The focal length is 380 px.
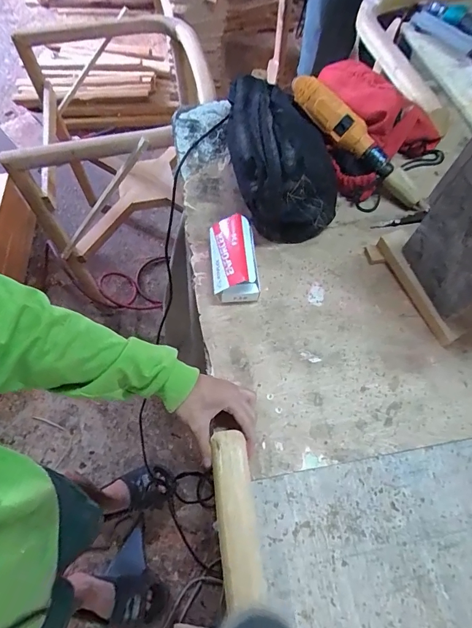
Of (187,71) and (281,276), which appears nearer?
(281,276)

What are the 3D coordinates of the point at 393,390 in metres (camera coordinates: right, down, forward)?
(0.232, 0.113, 0.566)

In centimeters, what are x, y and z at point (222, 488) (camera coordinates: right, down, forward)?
(-1.6, 21.5, 47.3)

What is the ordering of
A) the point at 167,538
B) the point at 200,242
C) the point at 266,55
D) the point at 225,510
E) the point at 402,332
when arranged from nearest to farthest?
1. the point at 225,510
2. the point at 402,332
3. the point at 200,242
4. the point at 167,538
5. the point at 266,55

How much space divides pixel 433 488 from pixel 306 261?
382mm

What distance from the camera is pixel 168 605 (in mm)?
1039

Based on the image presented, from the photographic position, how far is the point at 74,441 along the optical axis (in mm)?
1250

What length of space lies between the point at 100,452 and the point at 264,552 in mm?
917

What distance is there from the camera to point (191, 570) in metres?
1.091

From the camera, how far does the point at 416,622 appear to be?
1.457 ft

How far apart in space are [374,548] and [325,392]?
0.201 metres

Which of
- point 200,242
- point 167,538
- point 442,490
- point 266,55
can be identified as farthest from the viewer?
point 266,55

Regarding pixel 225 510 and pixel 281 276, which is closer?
pixel 225 510

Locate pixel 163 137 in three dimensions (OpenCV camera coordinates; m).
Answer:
(-0.169, -0.415, 0.899)

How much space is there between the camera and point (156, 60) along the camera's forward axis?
6.794 feet

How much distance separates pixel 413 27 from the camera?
96.6 cm

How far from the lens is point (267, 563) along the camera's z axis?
468 mm

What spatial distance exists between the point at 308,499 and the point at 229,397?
0.170m

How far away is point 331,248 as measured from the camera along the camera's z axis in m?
0.678

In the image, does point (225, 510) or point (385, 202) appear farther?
point (385, 202)

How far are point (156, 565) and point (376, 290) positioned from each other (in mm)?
1000

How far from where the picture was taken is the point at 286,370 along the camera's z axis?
578 mm

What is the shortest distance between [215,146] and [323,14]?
0.836 m
